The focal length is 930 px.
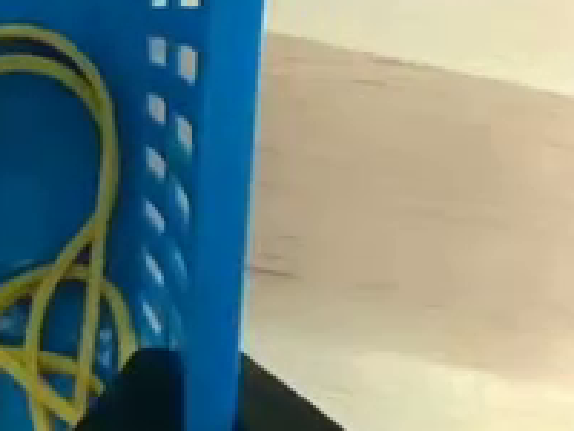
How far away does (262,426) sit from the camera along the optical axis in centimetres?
8.4

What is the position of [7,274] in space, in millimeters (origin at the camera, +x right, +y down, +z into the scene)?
(-43, 9, 138)

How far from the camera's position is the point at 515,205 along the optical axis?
0.503 feet

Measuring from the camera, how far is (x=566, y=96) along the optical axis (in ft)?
0.495

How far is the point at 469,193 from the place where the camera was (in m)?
0.152

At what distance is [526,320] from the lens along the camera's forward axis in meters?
0.158

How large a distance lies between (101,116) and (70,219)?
1.7cm

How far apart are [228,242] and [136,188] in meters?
0.061

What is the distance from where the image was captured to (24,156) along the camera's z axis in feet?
0.444

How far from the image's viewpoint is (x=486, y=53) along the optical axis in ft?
0.484

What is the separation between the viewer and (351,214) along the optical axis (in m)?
0.150

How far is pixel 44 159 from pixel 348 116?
0.046m

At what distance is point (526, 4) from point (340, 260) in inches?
1.84

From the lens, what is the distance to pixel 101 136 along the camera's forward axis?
0.135 m

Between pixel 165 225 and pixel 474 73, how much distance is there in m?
0.053

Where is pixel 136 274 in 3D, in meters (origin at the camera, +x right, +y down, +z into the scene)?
(-0.023, 0.009, 0.140)

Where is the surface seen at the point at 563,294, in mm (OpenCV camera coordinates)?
(43, 13, 158)

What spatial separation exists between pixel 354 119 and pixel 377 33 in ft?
0.043
